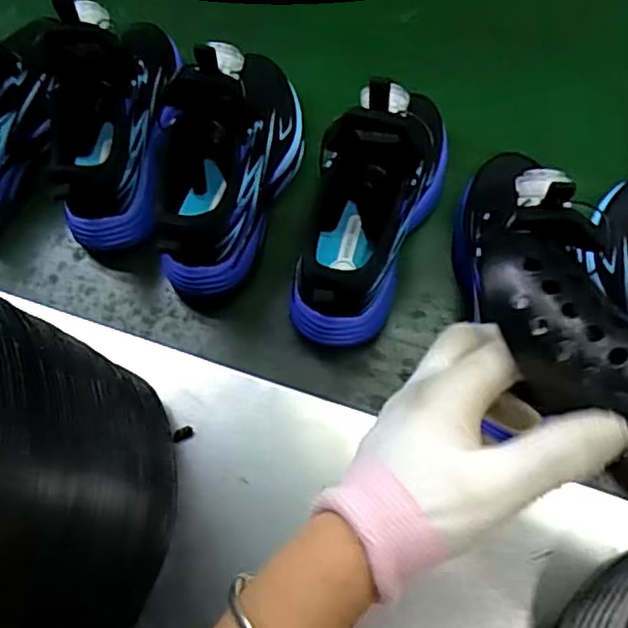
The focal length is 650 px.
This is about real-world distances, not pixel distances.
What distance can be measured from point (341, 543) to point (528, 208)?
21.5 centimetres

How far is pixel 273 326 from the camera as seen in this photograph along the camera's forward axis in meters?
0.492

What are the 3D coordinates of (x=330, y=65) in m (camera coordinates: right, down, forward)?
(0.015, -0.227, 0.597)

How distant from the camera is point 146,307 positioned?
1.648ft

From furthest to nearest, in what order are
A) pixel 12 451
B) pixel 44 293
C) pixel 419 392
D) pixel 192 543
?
pixel 44 293 → pixel 192 543 → pixel 419 392 → pixel 12 451

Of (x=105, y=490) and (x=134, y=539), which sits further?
(x=134, y=539)

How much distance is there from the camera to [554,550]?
0.387 metres

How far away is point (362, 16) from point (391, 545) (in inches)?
19.21

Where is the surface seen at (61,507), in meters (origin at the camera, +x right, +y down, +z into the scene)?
(-0.106, 0.081, 0.274)

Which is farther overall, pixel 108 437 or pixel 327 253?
pixel 327 253

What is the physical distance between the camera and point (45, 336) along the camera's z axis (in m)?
0.288

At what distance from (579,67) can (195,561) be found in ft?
1.721

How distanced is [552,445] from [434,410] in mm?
48

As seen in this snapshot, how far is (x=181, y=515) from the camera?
1.345ft

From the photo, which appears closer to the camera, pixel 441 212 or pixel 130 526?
pixel 130 526

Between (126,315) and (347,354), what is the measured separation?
17.2cm

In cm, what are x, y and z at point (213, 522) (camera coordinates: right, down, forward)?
(-6.3, 13.0, 40.9)

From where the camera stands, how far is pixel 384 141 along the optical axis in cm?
41.8

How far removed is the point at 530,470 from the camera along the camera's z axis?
254 millimetres

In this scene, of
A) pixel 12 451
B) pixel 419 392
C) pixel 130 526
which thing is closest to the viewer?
pixel 12 451

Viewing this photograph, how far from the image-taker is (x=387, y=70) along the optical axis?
1.958ft

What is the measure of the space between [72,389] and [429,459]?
0.161 metres

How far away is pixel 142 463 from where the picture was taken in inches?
14.42
